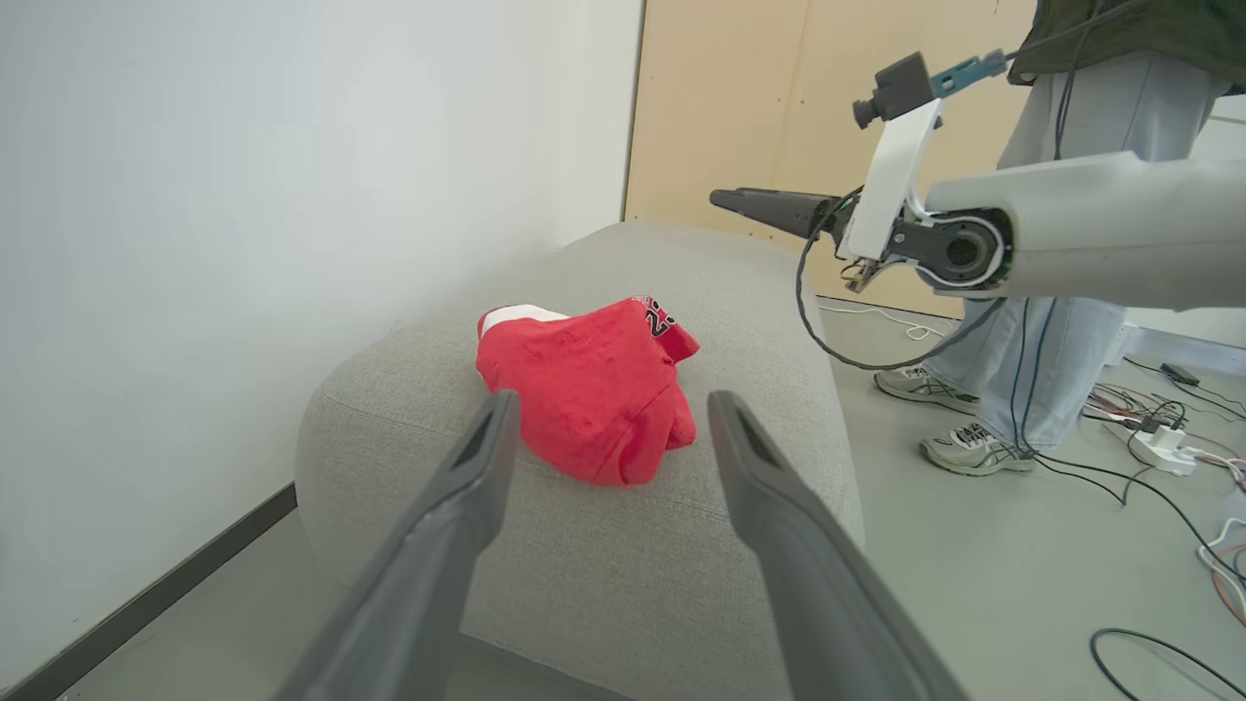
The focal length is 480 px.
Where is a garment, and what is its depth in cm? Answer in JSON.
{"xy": [584, 388], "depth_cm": 34.7}
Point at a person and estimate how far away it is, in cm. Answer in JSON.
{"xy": [1031, 370], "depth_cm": 94.4}
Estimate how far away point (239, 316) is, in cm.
59.7
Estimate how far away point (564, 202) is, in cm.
141.2
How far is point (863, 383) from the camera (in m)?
1.332
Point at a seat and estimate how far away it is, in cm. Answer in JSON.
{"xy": [604, 583], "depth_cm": 38.1}
